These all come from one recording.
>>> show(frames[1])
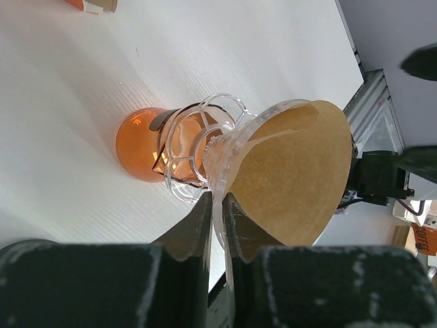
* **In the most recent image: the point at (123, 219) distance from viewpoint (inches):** 12
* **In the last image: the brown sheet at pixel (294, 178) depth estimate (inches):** 8
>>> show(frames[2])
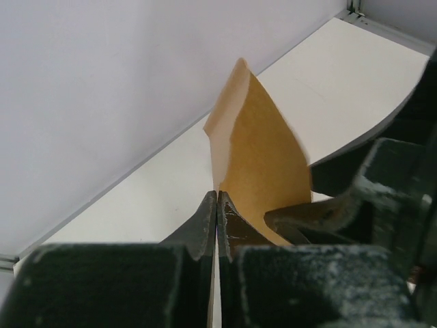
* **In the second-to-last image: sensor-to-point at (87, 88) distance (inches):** 11
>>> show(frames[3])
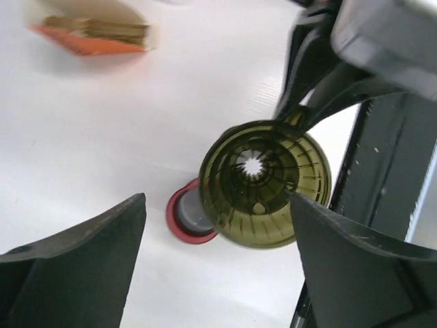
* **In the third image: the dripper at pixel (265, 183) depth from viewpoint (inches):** 10
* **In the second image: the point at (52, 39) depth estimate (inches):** 18
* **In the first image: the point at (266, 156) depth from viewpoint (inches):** 8
